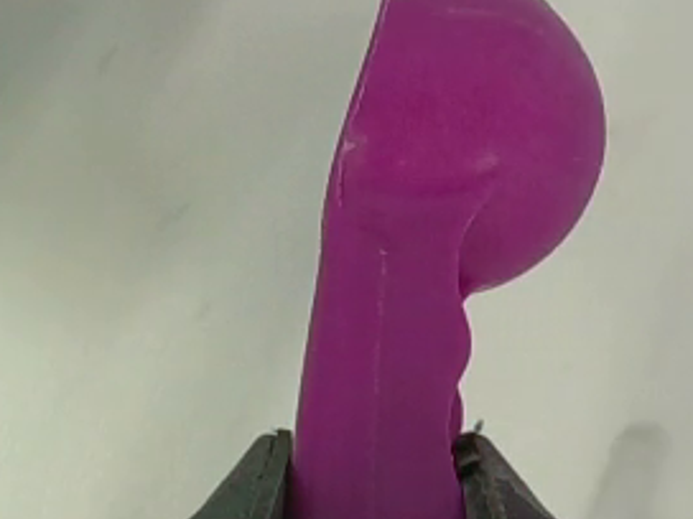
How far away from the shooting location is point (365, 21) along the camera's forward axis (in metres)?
0.525

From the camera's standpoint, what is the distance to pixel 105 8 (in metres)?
0.510

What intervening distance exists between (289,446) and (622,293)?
0.428 metres

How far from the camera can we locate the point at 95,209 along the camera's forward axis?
1.663 ft

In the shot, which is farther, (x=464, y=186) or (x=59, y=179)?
(x=59, y=179)

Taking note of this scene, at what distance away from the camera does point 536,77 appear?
16.2 centimetres

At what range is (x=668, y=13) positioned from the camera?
21.38 inches

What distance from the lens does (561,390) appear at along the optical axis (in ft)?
1.742

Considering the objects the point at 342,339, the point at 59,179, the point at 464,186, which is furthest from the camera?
the point at 59,179

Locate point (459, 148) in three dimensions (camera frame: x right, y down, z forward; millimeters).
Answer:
(18, -17, 156)

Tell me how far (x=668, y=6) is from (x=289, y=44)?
0.679ft

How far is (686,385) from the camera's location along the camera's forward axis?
0.539 metres

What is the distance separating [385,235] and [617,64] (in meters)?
0.430

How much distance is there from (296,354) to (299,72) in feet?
0.476

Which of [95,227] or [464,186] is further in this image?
[95,227]

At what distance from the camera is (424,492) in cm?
11.7

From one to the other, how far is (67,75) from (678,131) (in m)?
0.322

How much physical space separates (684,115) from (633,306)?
0.108m

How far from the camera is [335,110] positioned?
522 millimetres

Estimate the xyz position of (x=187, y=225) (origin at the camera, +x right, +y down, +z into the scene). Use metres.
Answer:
(-0.080, -0.017, 0.512)

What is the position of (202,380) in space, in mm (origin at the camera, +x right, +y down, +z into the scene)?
(-73, 63, 511)

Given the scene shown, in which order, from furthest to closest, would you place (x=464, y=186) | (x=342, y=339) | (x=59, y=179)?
(x=59, y=179) > (x=464, y=186) > (x=342, y=339)

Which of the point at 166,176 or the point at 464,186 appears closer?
the point at 464,186
